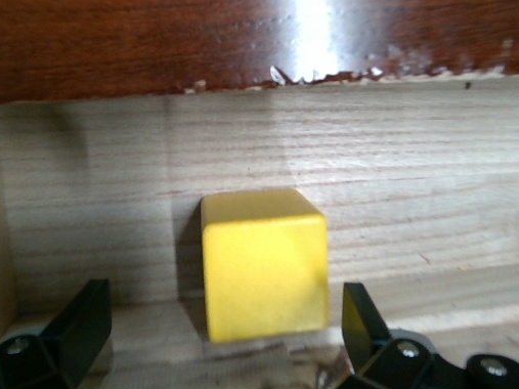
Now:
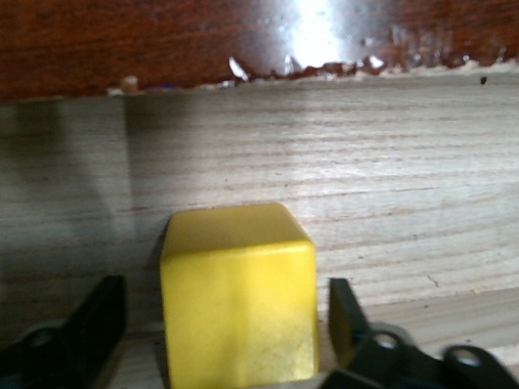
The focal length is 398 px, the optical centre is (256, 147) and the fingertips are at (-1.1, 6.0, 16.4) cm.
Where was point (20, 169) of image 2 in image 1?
[77, 157]
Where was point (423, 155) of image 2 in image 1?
[416, 149]
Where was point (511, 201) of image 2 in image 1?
[492, 190]
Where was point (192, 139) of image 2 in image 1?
[221, 133]
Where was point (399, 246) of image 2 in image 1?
[395, 227]
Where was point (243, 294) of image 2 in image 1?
[268, 257]
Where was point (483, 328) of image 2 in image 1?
[466, 295]
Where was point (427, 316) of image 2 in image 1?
[419, 288]
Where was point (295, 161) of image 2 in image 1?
[307, 153]
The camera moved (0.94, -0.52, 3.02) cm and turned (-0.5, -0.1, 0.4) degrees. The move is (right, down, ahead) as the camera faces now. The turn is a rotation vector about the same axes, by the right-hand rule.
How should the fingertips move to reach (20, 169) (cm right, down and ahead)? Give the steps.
In image 1: (77, 157)
Lens distortion: small
Without the rotation = (77, 157) rotated by (0.5, 0.1, -0.4) degrees = (78, 155)
Shift in x = 78 − 20 = 58 px
Pixels from centre = 78 − 256 = -178 px
Depth = (focal length × move right − pixels from centre × move ahead) / shift = (398 × 0.94 − (-178) × 3.02) / 58 = (374.12 − (-537.56)) / 58 = 911.68 / 58 = 15.7 cm
Right of the camera = (x − centre x) × depth / focal length = (20 − 256) × 15.7 / 398 = -9.3 cm
Down from the camera = (y − centre y) × depth / focal length = (169 − 147) × 15.7 / 398 = 0.9 cm
Offset = (right, down, depth) − fingertips = (-9.3, 0.9, 15.7) − (-1.1, 6.0, 16.4) = (-8.2, -5.1, -0.7) cm
Between the fingers? no
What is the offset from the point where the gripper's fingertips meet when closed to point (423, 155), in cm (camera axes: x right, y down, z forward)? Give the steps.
In image 1: (416, 149)
Lens distortion: small
Without the rotation = (416, 149) rotated by (0.5, 0.1, -0.4) degrees = (417, 144)
Shift in y = 144 − 155 = -11 px
Pixels from centre = 144 − 147 = -3 px
Depth = (focal length × move down − pixels from centre × move ahead) / shift = (398 × (-0.52) − (-3) × 3.02) / (-11) = (-206.96 − (-9.06)) / (-11) = -197.9 / (-11) = 18.0 cm
Right of the camera = (x − centre x) × depth / focal length = (423 − 256) × 18.0 / 398 = 7.6 cm
Down from the camera = (y − centre y) × depth / focal length = (155 − 147) × 18.0 / 398 = 0.4 cm
Offset = (right, down, depth) − fingertips = (7.6, 0.4, 18.0) − (-1.1, 6.0, 16.4) = (8.7, -5.6, 1.6) cm
Between the fingers? no
